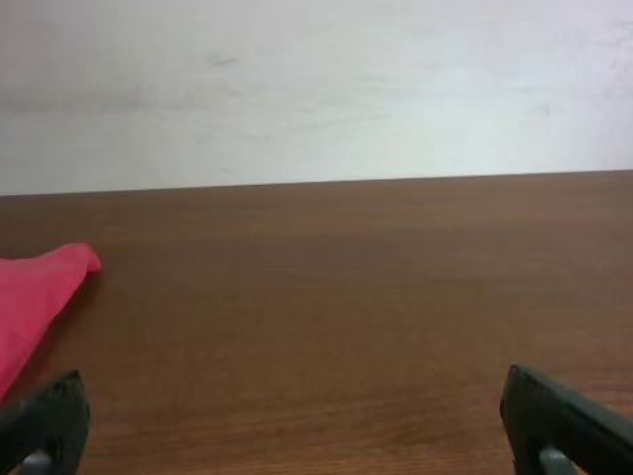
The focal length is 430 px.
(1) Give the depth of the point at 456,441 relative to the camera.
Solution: 27.2 centimeters
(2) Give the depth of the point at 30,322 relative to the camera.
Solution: 32.3 centimeters
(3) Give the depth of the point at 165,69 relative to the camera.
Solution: 52.9 centimeters
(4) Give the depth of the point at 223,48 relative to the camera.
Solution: 52.7 centimeters
